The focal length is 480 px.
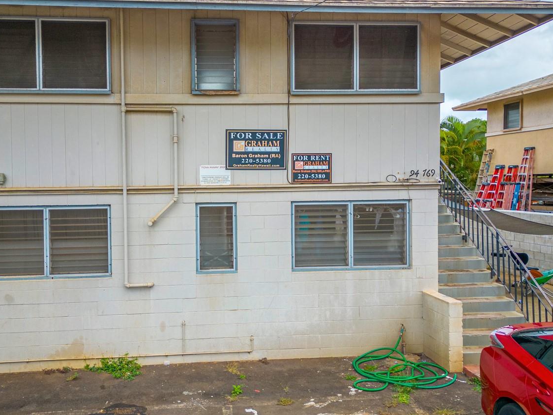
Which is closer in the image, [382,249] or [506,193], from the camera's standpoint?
[382,249]

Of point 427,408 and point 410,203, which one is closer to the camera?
point 427,408

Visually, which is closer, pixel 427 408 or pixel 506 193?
pixel 427 408

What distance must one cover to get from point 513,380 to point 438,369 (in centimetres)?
264

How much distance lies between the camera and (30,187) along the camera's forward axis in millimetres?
6932

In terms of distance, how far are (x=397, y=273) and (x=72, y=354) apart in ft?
17.3

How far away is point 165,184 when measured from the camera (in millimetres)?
7317

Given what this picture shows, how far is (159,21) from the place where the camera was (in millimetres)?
7300

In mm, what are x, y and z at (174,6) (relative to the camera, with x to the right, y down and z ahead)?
(-1428, -2784, 6669)

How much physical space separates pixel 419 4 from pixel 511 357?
503 cm

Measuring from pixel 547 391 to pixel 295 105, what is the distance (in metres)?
5.09

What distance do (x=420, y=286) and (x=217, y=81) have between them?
4638 mm

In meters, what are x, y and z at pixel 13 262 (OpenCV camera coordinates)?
(-4.00, 0.84, 6.95)

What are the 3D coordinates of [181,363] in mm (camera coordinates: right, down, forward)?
(-1490, 2446, 7373)

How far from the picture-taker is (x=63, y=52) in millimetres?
7145

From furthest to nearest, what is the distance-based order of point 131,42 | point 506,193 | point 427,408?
point 506,193
point 131,42
point 427,408

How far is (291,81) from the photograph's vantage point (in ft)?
25.2

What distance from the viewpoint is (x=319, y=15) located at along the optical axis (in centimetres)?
779

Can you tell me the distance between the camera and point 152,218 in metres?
7.25

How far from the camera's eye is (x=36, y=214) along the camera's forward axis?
7010 millimetres

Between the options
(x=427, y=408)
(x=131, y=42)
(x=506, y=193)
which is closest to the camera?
(x=427, y=408)

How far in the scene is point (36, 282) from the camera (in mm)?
6928

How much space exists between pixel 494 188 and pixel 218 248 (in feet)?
47.2
